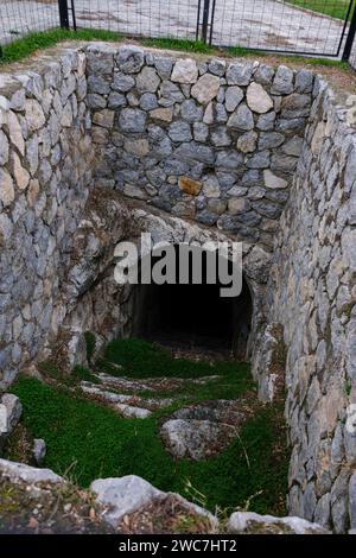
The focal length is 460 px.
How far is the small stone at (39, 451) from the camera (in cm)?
383.4
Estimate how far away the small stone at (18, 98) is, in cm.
412.1
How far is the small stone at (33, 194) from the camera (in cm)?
450.6
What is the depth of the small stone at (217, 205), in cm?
626.2
